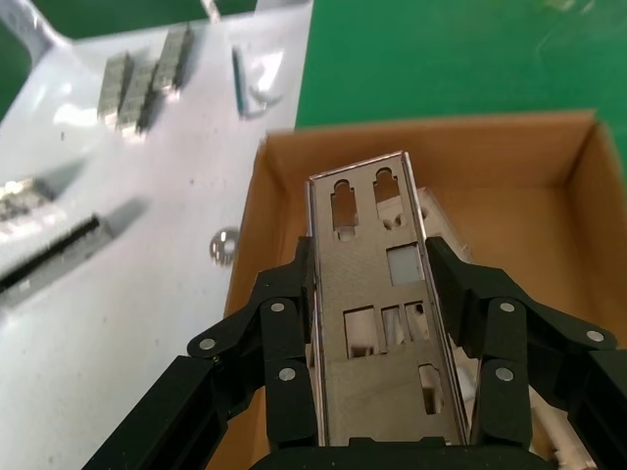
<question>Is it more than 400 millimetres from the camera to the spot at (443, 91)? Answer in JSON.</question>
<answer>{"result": false}</answer>
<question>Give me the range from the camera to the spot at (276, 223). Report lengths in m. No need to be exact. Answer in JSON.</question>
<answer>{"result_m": 0.27}</answer>
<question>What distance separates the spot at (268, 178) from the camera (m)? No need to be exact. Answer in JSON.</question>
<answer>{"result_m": 0.26}</answer>
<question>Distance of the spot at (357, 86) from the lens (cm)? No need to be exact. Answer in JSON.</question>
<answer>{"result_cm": 33}</answer>
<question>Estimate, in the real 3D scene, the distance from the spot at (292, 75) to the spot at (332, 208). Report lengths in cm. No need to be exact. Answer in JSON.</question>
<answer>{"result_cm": 39}</answer>
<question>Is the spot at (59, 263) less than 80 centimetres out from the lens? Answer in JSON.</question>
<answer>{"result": true}</answer>
